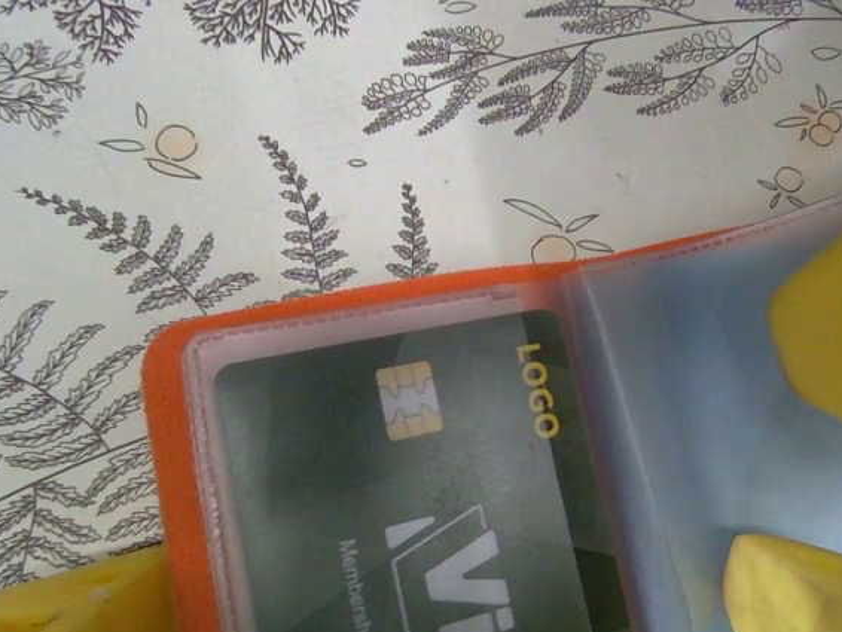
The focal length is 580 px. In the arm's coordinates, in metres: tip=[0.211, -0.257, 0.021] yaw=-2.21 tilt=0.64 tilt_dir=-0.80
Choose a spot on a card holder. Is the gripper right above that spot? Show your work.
Card holder: pixel (167, 446)
Going straight down, the gripper lands at: (461, 569)
Offset right in the image ≈ -0.044 m
Offset up in the image ≈ 0.019 m
Image right, in the arm's axes = (cos(yaw), sin(yaw)) = (cos(-2.21), sin(-2.21)) = (-0.597, -0.803)
Image up, in the arm's axes = (-sin(yaw), cos(yaw)) = (0.803, -0.597)
Move = offset right × image right + offset up × image up = -0.044 × (-0.597, -0.803) + 0.019 × (0.803, -0.597) = (0.042, 0.024) m
New position = tip + move = (0.211, -0.257) + (0.042, 0.024) = (0.253, -0.233) m
Distance to move = √(0.042² + 0.024²) = 0.048 m
Lined up (within 0.02 m)? 0.048 ≥ 0.02, so no
